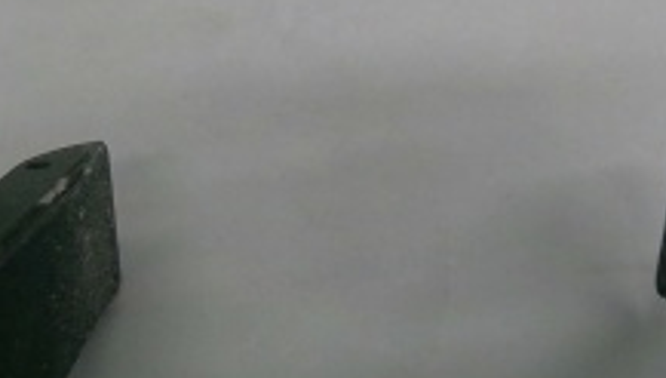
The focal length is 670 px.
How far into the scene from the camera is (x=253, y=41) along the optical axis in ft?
0.40

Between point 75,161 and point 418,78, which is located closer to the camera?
point 75,161

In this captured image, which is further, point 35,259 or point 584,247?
point 584,247

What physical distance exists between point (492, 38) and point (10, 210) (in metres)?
0.09

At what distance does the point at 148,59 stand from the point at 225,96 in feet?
0.05

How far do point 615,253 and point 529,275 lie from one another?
0.01 meters

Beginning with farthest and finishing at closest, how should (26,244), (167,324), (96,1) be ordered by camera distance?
(96,1), (167,324), (26,244)

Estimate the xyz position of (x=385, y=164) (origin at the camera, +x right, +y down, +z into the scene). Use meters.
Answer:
(0.009, -0.004, 0.115)

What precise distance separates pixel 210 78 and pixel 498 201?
55 millimetres

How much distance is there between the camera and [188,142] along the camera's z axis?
0.377 feet

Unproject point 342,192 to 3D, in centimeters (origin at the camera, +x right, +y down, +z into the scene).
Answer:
(0.1, 0.0, 11.3)

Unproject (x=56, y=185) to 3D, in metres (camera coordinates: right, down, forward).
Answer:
(-0.032, 0.000, 0.077)

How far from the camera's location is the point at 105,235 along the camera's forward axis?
0.09m

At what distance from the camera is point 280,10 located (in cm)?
12.6

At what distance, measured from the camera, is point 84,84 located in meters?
0.12

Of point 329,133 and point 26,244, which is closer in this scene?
point 26,244

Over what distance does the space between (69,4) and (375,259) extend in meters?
0.08

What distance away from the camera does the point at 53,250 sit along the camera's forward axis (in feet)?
0.25

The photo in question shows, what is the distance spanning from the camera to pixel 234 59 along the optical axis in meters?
0.12

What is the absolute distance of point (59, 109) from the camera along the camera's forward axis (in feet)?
0.38

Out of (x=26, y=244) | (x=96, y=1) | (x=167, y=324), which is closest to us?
(x=26, y=244)

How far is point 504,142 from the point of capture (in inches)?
4.63
